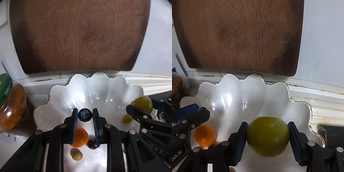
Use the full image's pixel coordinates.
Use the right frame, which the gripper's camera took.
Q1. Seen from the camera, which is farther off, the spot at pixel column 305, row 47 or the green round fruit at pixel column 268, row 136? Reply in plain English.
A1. Of the spot at pixel column 305, row 47 and the green round fruit at pixel column 268, row 136, the more remote from the camera is the spot at pixel column 305, row 47.

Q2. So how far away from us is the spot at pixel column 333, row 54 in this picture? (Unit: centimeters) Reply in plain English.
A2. In camera coordinates, the spot at pixel column 333, row 54 has a depth of 14 cm.

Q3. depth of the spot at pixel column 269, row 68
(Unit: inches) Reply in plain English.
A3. The spot at pixel column 269, row 68 sits 6 in from the camera.

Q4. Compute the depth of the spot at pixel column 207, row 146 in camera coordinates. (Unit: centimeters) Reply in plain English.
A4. The distance from the camera to the spot at pixel column 207, row 146 is 15 cm.

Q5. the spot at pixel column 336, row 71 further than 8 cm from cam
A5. Yep.

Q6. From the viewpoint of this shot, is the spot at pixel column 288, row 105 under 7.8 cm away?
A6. Nope.

